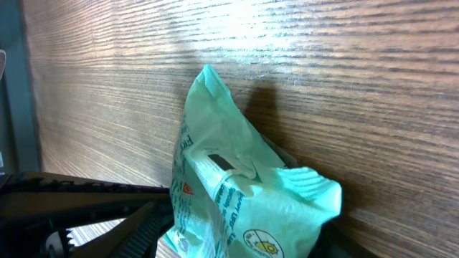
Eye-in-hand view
<question>My fingers need to get to the teal packet. Left or right, up or down, forward or back, by how much each?</question>
<answer>Right: 9 millimeters / up: 19 millimeters / back: 16 millimeters</answer>
